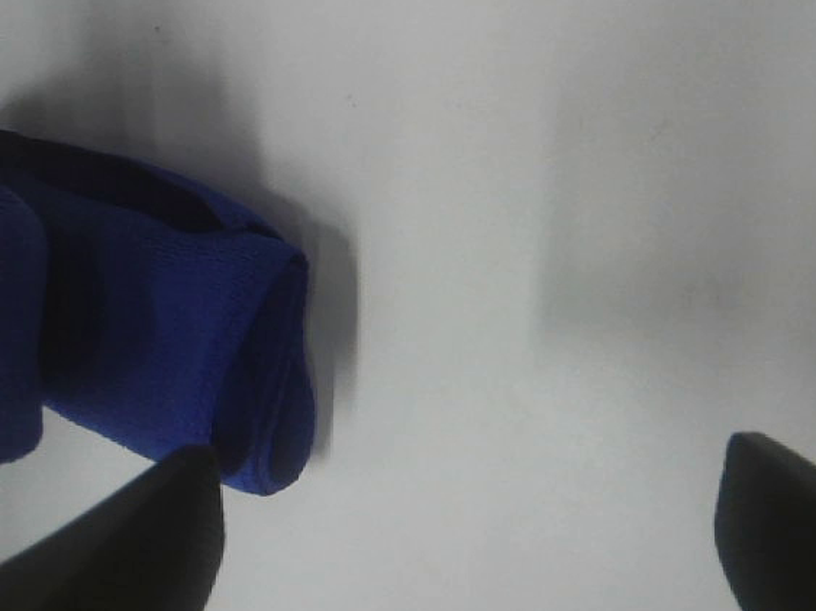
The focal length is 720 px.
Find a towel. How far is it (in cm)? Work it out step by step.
Location: (171, 338)
Endpoints: (105, 434), (193, 181)
Size in the image = sqrt((193 - 105)^2 + (434 - 181)^2) = 268 px
Actual size: about 7.6 cm
Depth = focal length * actual size / size in the image = 720 * 7.6 / 268 = 20.4 cm
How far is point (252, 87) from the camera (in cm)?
20.7
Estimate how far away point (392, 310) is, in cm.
20.4
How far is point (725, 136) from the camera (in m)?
0.15
